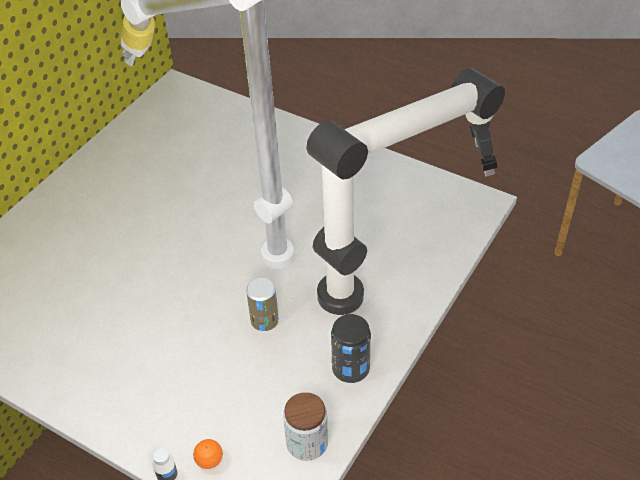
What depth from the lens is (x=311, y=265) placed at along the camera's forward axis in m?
2.16

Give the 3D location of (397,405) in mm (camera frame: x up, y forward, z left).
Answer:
(-540, 2875, -253)

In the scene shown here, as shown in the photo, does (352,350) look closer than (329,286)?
Yes

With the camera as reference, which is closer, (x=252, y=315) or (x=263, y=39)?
(x=263, y=39)

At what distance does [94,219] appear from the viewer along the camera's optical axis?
2.29 m

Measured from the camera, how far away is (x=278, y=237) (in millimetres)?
2094

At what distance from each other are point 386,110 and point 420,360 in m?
1.33

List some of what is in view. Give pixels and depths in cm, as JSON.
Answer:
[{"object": "jar", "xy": [305, 426], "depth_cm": 171.1}, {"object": "can", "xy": [262, 304], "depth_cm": 195.3}]

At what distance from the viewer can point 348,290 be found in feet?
6.67

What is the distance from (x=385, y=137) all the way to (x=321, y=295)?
0.45 meters

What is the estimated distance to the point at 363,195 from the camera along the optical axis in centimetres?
232.2

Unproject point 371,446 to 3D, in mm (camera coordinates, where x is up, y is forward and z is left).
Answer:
(-651, 2777, -162)

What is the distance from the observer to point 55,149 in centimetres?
238.8

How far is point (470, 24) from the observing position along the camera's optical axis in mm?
4182

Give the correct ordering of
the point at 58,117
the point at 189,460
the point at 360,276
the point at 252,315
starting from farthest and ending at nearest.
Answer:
the point at 58,117, the point at 360,276, the point at 252,315, the point at 189,460

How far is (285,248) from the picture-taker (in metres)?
2.14

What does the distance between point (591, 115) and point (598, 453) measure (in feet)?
5.43

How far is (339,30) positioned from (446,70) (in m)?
0.56
